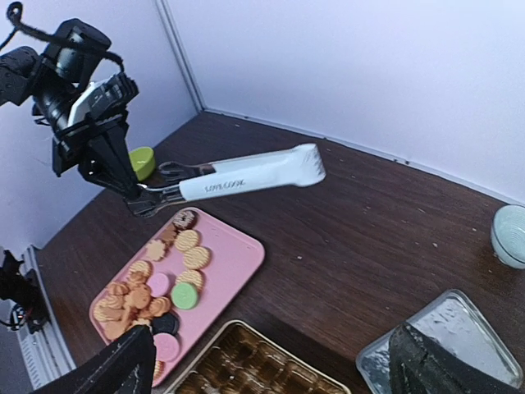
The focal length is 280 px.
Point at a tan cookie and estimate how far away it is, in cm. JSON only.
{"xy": [189, 238], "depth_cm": 49.5}
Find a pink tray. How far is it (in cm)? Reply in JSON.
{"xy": [238, 254], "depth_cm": 46.0}
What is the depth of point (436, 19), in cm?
32.0
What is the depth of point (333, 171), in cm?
55.5
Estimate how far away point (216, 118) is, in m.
0.827
